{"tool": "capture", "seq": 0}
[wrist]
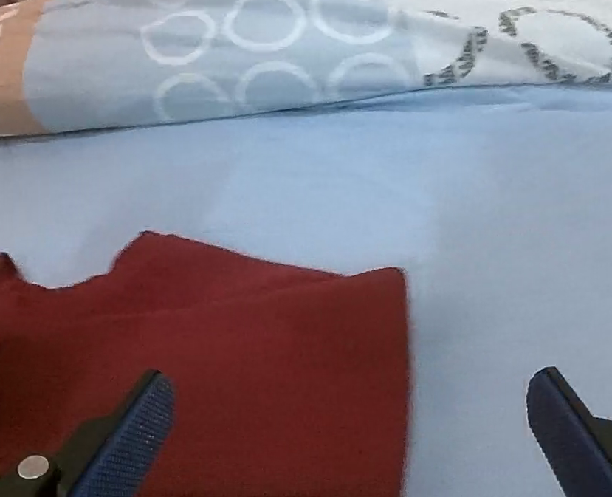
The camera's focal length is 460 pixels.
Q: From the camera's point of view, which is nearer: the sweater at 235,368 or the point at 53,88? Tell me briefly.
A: The sweater at 235,368, I think.
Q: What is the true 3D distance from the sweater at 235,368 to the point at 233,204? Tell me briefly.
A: ~17.0cm
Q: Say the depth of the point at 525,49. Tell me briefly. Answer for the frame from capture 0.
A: About 42.2cm.
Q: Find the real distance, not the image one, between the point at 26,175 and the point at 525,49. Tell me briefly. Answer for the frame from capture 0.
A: 58.9cm or so.
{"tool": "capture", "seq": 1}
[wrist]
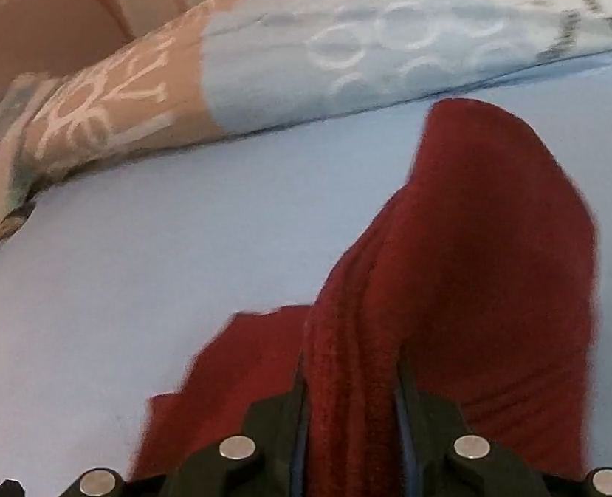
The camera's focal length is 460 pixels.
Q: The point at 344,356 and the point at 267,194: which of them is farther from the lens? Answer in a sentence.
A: The point at 267,194 is the more distant one.
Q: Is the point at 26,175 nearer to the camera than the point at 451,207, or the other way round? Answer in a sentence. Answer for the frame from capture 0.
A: It's the point at 451,207.
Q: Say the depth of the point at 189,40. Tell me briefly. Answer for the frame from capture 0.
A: 46.5cm or so.
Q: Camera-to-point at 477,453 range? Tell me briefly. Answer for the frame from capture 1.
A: Somewhere near 7.2cm.
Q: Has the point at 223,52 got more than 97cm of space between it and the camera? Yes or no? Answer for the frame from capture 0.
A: No
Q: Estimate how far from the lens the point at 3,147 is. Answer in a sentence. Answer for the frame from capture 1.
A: I'd estimate 96.8cm.
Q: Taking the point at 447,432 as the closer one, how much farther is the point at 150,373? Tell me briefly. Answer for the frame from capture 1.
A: About 30.4cm.
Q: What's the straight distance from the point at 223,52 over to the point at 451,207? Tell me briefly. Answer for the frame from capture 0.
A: Somewhere around 30.0cm.
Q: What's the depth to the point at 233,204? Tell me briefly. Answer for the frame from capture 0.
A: Estimated at 36.9cm.
